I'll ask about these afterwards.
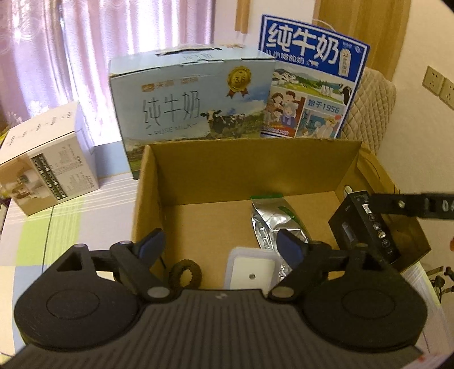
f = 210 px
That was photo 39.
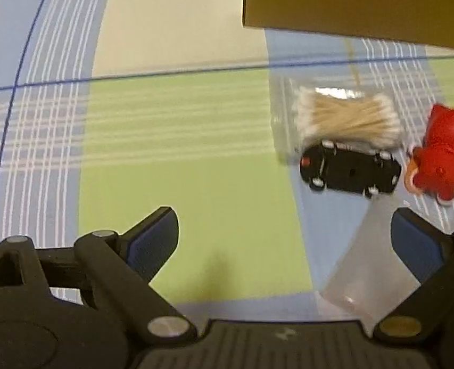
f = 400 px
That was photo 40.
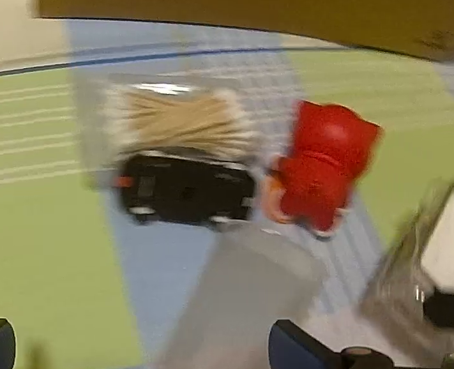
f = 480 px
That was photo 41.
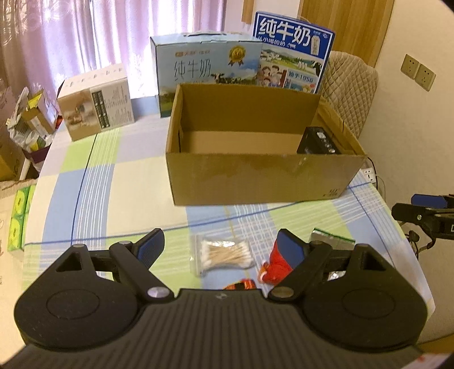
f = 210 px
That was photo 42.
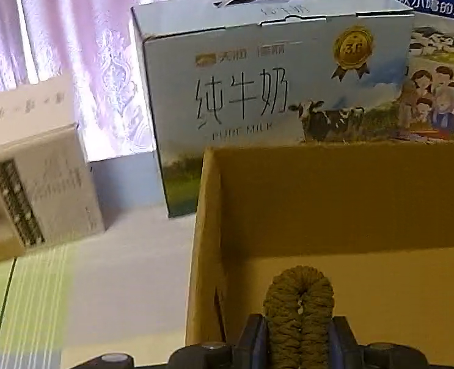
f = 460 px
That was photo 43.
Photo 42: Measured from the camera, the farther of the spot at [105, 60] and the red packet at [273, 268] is the spot at [105, 60].
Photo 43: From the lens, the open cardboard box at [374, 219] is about 38.9 cm away.
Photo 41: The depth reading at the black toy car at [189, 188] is 21.9 cm.
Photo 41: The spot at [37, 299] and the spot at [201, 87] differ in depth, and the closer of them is the spot at [37, 299].
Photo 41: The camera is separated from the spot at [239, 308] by 21.6 cm.
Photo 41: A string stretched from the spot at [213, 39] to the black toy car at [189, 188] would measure 12.7 cm.
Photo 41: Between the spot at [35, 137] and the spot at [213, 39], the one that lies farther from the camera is the spot at [213, 39].
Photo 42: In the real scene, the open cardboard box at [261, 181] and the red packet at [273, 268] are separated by 13.2 cm, point to point.
